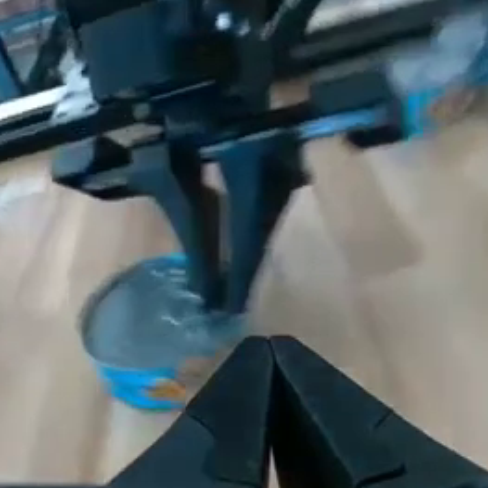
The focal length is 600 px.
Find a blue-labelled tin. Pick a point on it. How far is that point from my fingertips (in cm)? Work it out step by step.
Where the fingertips would meet: pixel (275, 367), depth ≈ 11.0 cm
Blue-labelled tin: pixel (154, 338), depth ≈ 29.5 cm
Forward = object depth - fingertip depth = 29.5 - 11.0 = 18.5 cm
Right of the fingertips ≈ -4.2 cm
Down from the fingertips ≈ 1.8 cm
Distance = √(forward² + right² + down²) = √(18.5² + (-4.2)² + 1.8²) = 19.1 cm
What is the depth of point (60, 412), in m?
0.314
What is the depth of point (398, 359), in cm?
28.2
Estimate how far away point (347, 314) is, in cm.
31.3
